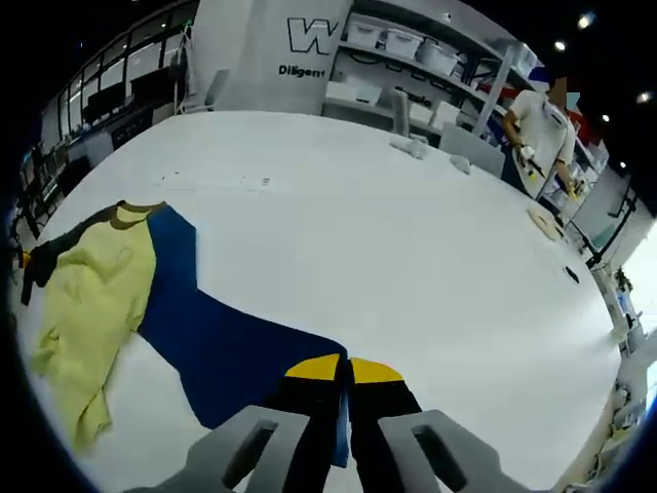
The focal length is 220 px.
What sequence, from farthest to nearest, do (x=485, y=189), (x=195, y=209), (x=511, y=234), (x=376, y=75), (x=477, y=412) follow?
(x=376, y=75) > (x=485, y=189) > (x=511, y=234) > (x=195, y=209) > (x=477, y=412)

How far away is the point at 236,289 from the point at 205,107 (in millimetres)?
2194

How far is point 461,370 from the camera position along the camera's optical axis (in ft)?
0.634

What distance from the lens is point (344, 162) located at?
45.5 cm

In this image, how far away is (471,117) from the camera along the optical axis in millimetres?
1881

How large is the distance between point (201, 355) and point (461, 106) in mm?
2959

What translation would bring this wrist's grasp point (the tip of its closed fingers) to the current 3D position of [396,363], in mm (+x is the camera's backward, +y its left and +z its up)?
(-63, -44, -49)

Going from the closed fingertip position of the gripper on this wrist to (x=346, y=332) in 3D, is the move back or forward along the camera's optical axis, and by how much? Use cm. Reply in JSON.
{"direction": "forward", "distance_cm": 7.6}

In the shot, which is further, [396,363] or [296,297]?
[296,297]

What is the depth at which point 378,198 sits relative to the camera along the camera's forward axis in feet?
1.244

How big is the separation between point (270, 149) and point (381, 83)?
7.193 feet

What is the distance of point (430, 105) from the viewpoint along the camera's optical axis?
1900mm

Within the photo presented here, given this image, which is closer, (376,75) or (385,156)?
(385,156)

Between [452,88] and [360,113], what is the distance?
3.982ft

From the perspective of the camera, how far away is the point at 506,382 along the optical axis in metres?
0.184

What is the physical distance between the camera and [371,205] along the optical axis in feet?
1.177

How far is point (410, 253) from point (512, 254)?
31.2cm

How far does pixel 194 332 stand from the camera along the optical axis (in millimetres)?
157

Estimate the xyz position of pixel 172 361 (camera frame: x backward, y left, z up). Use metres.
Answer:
(-0.135, 0.151, -0.094)

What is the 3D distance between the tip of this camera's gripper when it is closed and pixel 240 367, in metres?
0.102

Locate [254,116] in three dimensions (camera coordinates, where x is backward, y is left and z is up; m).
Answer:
(-0.627, 0.317, 0.517)

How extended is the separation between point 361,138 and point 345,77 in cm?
151.0

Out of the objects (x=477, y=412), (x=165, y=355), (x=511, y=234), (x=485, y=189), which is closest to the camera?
(x=165, y=355)

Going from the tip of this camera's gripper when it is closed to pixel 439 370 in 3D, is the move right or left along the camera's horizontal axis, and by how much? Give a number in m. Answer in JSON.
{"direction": "right", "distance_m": 0.094}

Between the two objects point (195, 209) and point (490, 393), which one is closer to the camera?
point (490, 393)

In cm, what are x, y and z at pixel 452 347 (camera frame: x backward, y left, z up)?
(-21.1, -12.9, -10.4)

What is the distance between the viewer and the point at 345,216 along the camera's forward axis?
324 mm
